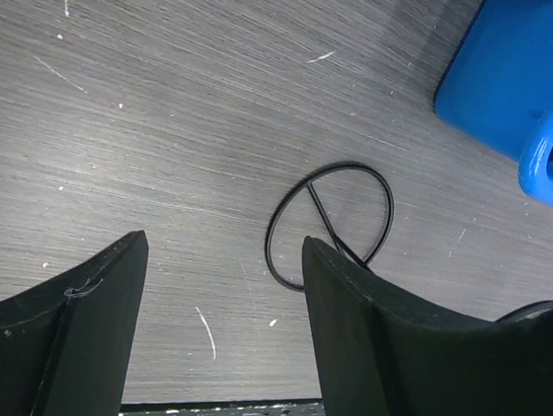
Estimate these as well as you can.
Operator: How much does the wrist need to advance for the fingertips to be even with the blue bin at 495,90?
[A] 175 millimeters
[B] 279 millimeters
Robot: [A] 175 millimeters
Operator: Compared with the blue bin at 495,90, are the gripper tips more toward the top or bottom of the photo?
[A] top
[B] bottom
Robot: [B] bottom
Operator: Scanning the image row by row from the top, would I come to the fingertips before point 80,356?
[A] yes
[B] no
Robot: [A] yes
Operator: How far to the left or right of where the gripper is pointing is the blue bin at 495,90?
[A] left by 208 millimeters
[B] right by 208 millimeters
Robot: [B] right by 208 millimeters
